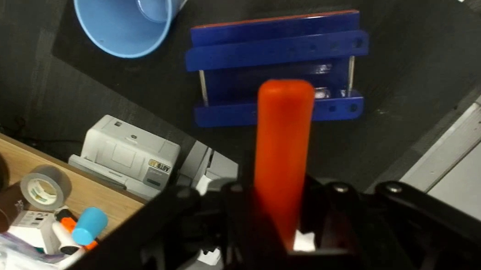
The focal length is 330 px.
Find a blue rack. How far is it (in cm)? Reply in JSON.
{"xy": [298, 47], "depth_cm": 34.6}
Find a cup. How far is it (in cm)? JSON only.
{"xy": [124, 22], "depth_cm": 37.5}
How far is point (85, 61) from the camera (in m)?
0.459
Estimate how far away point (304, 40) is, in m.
0.343
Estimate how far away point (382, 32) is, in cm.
40.0
